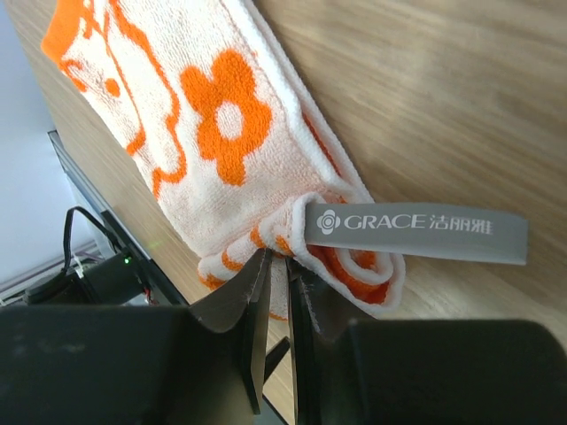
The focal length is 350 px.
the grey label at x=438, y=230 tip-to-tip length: 60 mm
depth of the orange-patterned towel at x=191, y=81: 157 mm
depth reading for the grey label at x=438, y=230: 83 mm
